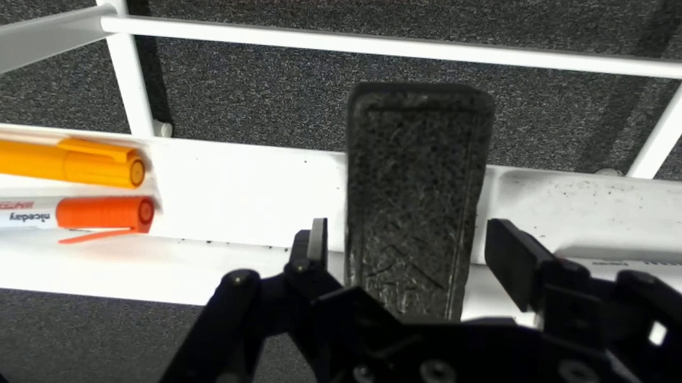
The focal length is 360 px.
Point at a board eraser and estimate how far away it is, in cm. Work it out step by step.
Position in the image: (416, 159)
Opposite edges: (346, 200), (476, 204)
Size in pixels = √((476 − 346)² + (204 − 200)²) = 130 px
True size ≈ 5.1 cm
Distance from the camera = focal length × true size ÷ size in pixels = 360 × 5.1 ÷ 130 = 14.1 cm
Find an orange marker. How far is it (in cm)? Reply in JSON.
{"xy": [69, 159], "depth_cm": 16.5}
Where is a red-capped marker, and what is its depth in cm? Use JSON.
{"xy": [104, 212], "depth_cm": 18.0}
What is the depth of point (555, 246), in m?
0.191
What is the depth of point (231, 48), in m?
0.899
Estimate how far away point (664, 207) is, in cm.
17.5
